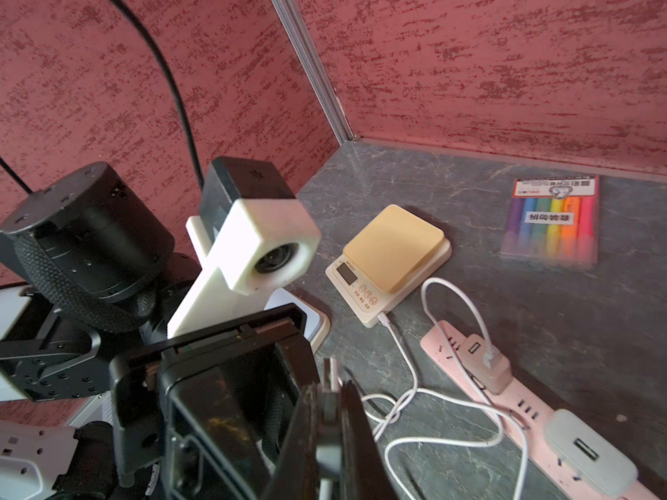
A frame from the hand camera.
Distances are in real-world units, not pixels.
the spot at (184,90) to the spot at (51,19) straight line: 7.8 inches
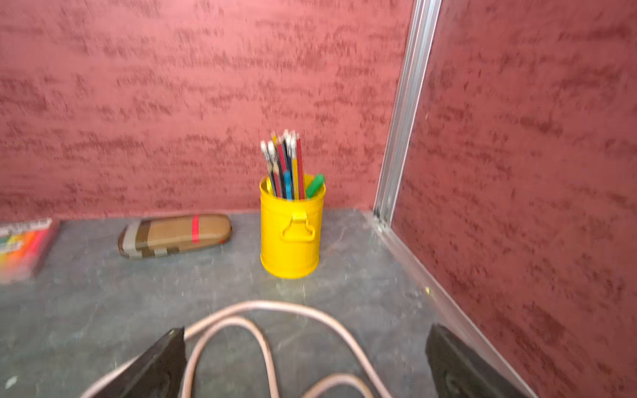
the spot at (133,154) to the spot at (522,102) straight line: 23.1 inches
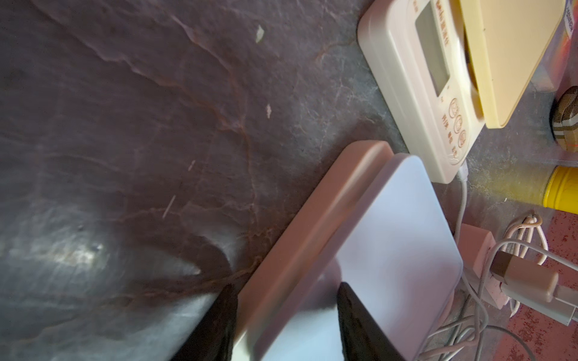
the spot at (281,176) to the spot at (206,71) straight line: 2.1 inches
